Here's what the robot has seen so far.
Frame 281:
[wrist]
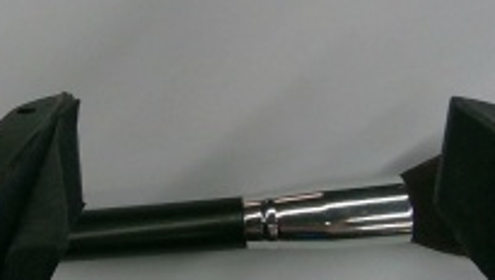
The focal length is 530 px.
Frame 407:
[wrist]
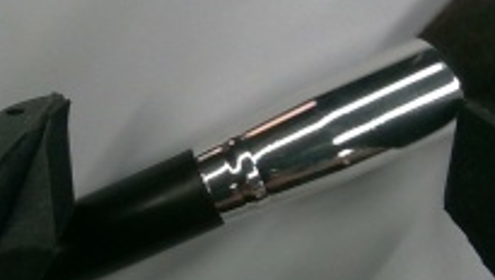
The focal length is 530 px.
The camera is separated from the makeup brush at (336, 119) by 10 cm.
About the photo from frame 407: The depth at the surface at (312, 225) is 12 cm.
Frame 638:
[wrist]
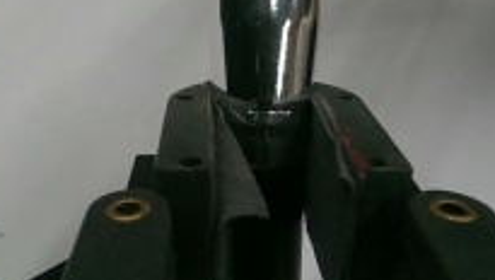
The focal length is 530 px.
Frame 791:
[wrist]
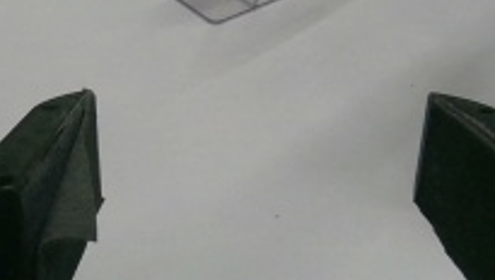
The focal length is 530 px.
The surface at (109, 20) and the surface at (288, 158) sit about 17 cm from each other.
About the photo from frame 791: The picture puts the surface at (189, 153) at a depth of 29 cm.
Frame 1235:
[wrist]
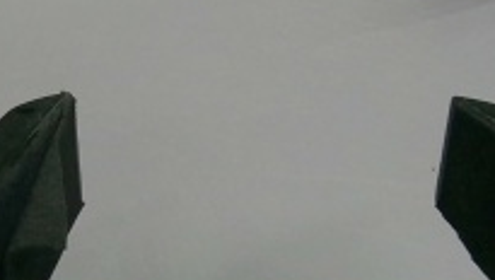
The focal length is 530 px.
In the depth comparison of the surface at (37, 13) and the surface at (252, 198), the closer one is the surface at (252, 198).
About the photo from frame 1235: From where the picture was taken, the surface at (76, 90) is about 24 cm away.
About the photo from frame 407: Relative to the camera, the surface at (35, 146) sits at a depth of 8 cm.
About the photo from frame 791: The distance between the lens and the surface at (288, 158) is 30 cm.
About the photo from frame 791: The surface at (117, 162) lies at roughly 28 cm from the camera.
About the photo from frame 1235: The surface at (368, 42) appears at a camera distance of 31 cm.
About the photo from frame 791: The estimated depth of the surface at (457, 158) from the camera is 8 cm.
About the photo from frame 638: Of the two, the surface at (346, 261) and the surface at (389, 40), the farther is the surface at (389, 40).
